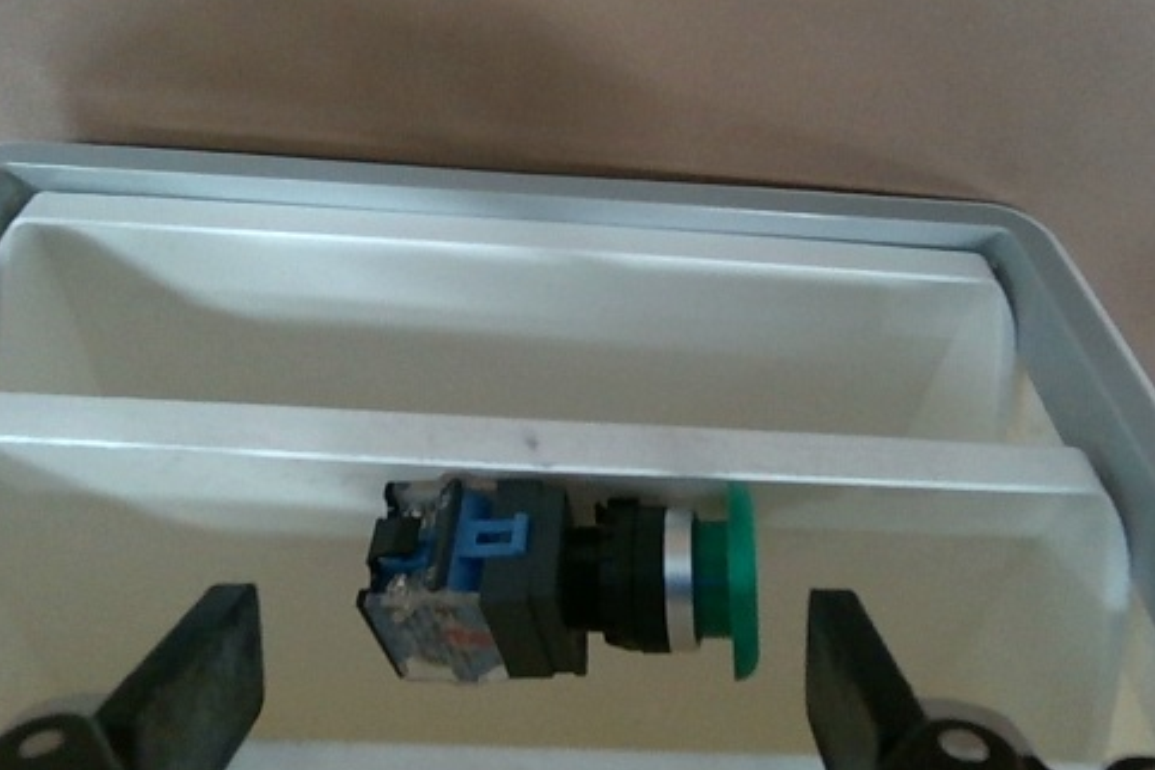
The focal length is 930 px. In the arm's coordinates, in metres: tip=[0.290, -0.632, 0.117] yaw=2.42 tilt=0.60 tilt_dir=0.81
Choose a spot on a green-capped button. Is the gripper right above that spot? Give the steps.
Green-capped button: at (563, 579)
Where the gripper would land: (543, 517)
Offset right in the image ≈ 0.004 m
Offset up in the image ≈ -0.010 m
Image right, in the arm's axes = (cos(yaw), sin(yaw)) = (cos(2.42), sin(2.42)) = (-0.751, 0.661)
Image up, in the arm's axes = (-sin(yaw), cos(yaw)) = (-0.661, -0.751)
Move = offset right · image right + offset up · image up = 0.004 · (-0.751, 0.661) + (-0.010) · (-0.661, -0.751) = (0.004, 0.010) m
New position = tip + move = (0.290, -0.632) + (0.004, 0.010) = (0.294, -0.622) m
Distance to move = √(0.004² + 0.010²) = 0.011 m
Lined up (within 0.02 m)? 0.011 < 0.02, so yes
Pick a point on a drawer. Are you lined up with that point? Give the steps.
Drawer: at (539, 304)
Where the gripper would land: (543, 517)
Offset right in the image ≈ -0.005 m
Offset up in the image ≈ -0.007 m (as if seen from straight overhead; perspective puts the point's pixel above the landing spot)
Image right, in the arm's axes = (cos(yaw), sin(yaw)) = (cos(2.42), sin(2.42)) = (-0.751, 0.661)
Image up, in the arm's axes = (-sin(yaw), cos(yaw)) = (-0.661, -0.751)
Move = offset right · image right + offset up · image up = -0.005 · (-0.751, 0.661) + (-0.007) · (-0.661, -0.751) = (0.008, 0.002) m
New position = tip + move = (0.290, -0.632) + (0.008, 0.002) = (0.298, -0.630) m
Distance to move = √(0.008² + 0.002²) = 0.008 m
Lined up (within 0.02 m)? 0.008 < 0.02, so yes
